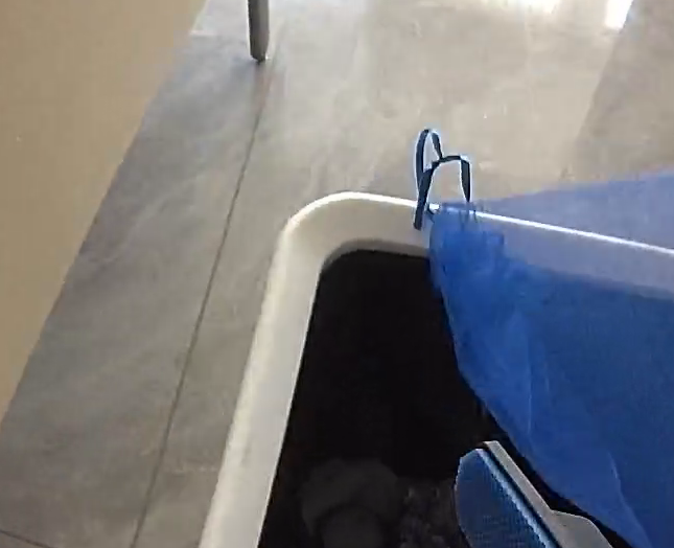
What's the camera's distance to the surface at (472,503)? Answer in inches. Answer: The surface at (472,503) sits about 4.4 in away.
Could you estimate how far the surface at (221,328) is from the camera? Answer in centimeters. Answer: 51.8 cm, roughly.
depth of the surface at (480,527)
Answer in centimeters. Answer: Close to 10.9 cm.
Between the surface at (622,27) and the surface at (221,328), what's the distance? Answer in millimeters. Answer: 704 mm or so.
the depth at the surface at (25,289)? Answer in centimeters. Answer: Its depth is about 29.4 cm.
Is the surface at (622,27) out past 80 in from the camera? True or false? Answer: false
